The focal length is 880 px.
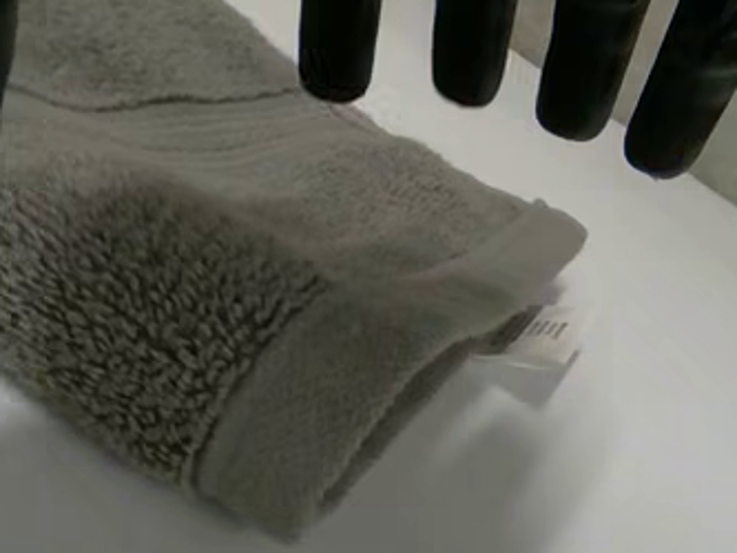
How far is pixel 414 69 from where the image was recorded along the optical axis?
543mm

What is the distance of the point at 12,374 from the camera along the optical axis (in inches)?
10.26

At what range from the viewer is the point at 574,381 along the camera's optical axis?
1.269 feet

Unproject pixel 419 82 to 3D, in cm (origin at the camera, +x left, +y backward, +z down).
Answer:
(-3.0, -53.2, -11.4)

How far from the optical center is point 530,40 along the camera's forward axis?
64.2 cm

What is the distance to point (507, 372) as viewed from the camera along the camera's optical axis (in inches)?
14.69

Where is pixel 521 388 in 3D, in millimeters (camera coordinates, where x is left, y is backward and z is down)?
(-64, -370, 48)

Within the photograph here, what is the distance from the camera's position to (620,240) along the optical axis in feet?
1.62

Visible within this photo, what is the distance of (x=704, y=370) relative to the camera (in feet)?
1.42

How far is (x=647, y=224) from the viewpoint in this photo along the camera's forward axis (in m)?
0.52

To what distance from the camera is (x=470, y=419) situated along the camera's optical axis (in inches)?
13.42
